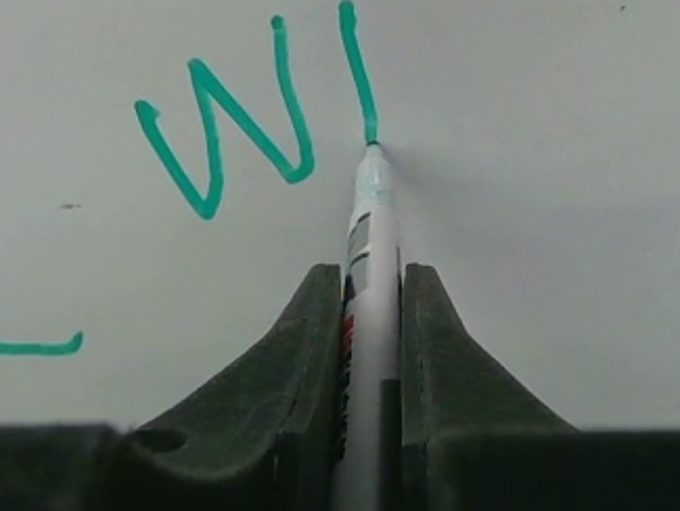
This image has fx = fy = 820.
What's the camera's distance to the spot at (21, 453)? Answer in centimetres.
4cm
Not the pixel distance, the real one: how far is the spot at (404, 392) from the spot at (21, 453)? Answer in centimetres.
6cm
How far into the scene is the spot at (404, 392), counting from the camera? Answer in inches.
4in
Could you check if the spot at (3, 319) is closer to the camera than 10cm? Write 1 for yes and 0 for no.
0
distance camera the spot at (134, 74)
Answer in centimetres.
18cm
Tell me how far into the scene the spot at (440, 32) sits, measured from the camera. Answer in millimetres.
176mm
